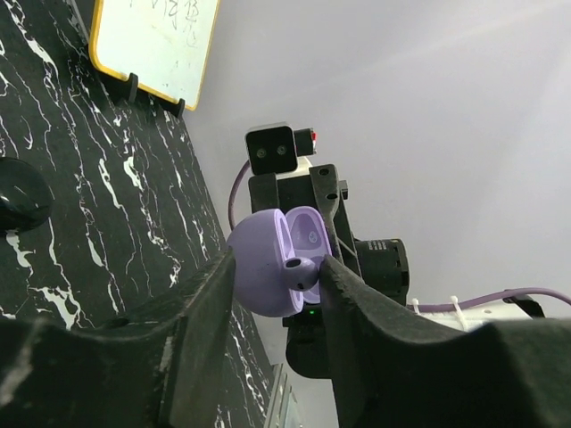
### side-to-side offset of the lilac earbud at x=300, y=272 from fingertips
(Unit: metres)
Right by 0.01 m.

